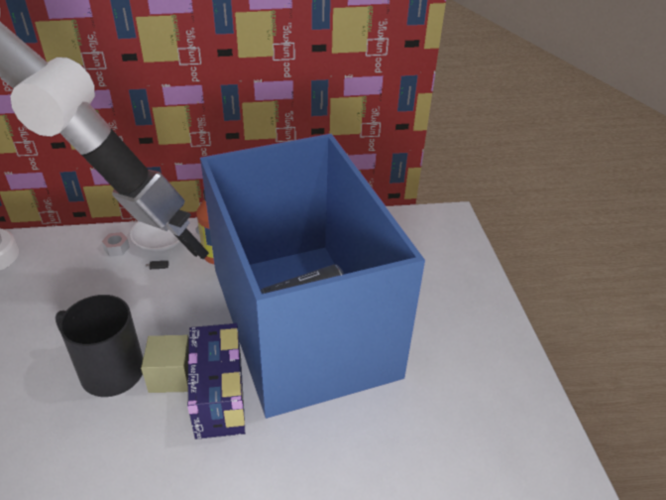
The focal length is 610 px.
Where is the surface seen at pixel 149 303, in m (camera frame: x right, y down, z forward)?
(-0.289, 0.083, 0.936)

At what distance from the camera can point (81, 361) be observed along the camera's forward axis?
754 mm

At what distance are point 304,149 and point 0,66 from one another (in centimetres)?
41.5

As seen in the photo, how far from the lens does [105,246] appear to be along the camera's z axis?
1.007m

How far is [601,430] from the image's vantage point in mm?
1618

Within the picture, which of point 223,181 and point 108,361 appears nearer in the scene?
point 108,361

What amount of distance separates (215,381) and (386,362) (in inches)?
8.82

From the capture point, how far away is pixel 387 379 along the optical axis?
830 mm

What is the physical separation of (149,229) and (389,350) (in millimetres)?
511

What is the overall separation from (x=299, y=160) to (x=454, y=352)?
0.361 meters

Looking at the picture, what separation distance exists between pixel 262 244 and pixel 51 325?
1.145 feet

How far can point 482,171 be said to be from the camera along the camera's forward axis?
2520 mm

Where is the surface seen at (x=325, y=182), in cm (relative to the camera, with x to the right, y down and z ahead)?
(-1.2, -10.7, 95.5)

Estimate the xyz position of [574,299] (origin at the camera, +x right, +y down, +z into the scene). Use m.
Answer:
(0.760, 0.155, 1.978)

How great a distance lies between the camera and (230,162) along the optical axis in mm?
867

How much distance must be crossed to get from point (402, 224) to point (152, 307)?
463 millimetres

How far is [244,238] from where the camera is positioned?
0.967 meters

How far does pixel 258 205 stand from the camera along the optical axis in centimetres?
93.6

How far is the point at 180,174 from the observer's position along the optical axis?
1.435 meters

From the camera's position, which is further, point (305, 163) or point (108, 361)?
point (305, 163)
